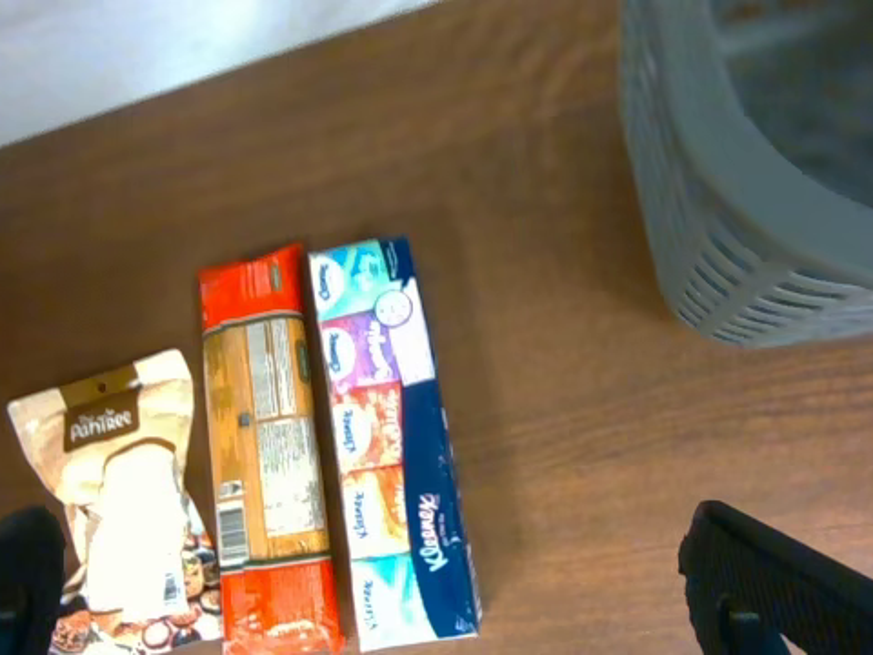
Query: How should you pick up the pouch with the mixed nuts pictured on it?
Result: Grip it gently by the flat top edge so that the contents aren't crushed.
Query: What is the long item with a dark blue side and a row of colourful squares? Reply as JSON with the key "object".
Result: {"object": "pack of Kleenex tissues"}
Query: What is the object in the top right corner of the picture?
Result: It is a grey plastic basket or bin with slots in its side.
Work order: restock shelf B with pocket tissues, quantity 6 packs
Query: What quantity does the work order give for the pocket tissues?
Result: 6 packs
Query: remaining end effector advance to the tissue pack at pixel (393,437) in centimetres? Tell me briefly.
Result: Around 24.8 centimetres forward.
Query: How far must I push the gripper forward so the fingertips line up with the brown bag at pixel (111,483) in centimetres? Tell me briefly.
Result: Around 29.3 centimetres to go.
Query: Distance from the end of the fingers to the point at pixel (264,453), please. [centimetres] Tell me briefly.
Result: Around 35.9 centimetres to the point at pixel (264,453).
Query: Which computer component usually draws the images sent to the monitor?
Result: The graphics card (GPU)
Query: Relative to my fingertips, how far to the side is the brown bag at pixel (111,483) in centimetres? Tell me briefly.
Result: Close to 22.7 centimetres to the left.
